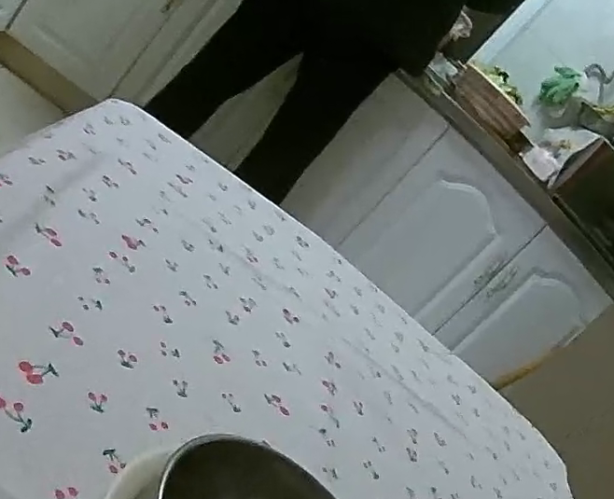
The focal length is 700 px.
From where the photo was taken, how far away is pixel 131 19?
1765mm

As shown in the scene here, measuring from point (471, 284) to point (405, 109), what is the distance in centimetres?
50.1

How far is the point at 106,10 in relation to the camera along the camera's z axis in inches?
69.59

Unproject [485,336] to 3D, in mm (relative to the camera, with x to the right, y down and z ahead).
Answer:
(503, 226, 1907)

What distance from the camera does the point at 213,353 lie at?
1.199ft

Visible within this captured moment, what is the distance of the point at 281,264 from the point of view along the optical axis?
0.535 metres

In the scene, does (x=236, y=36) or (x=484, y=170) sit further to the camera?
(x=484, y=170)

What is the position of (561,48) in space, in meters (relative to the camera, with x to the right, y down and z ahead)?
(0.862, -0.703, 2.187)

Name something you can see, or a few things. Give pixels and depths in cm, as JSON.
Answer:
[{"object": "worktop", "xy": [133, 305], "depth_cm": 34.6}]

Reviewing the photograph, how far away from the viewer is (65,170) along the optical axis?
41.0cm

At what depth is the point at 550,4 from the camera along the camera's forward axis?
7.138ft

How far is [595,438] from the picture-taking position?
1.154 m

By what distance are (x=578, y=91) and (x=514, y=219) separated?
66.0 centimetres

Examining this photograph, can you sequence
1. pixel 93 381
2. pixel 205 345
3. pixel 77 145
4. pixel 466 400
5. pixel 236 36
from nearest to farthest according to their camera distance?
pixel 93 381, pixel 205 345, pixel 77 145, pixel 466 400, pixel 236 36

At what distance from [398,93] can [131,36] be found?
0.711 meters

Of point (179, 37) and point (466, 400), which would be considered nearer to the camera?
point (466, 400)

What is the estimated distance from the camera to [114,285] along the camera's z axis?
34.7cm

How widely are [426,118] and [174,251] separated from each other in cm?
143.4
